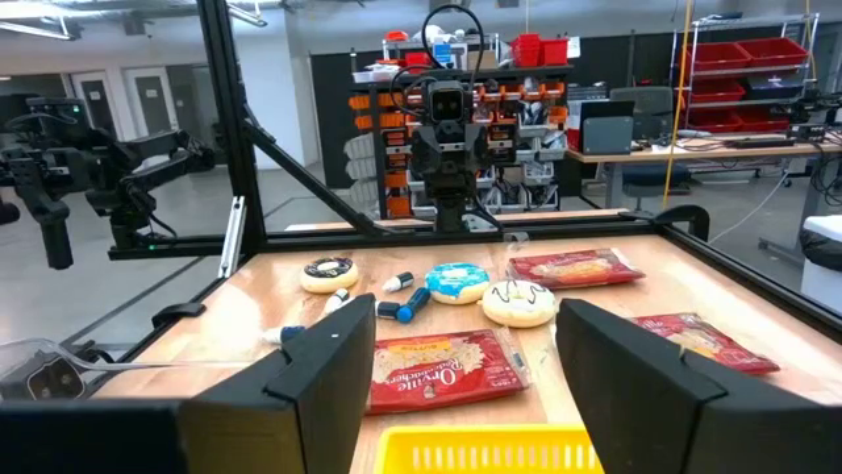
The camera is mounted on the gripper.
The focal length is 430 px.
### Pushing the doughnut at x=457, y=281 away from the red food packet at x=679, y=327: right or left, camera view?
Left.

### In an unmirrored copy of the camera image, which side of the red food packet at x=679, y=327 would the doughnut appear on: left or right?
Left.

